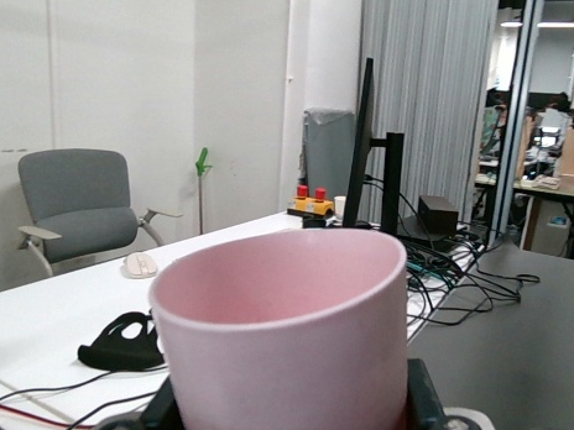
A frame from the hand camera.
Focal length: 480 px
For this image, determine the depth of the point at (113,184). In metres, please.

It's 2.142 metres away.

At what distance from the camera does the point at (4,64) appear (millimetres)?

About 1905 millimetres.

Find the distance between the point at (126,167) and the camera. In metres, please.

Roughly 2.202 metres from the viewpoint.

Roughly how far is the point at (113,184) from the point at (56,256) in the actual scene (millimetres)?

roughly 401 millimetres

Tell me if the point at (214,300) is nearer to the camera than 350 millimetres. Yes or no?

Yes

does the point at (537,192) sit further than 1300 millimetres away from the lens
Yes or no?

Yes

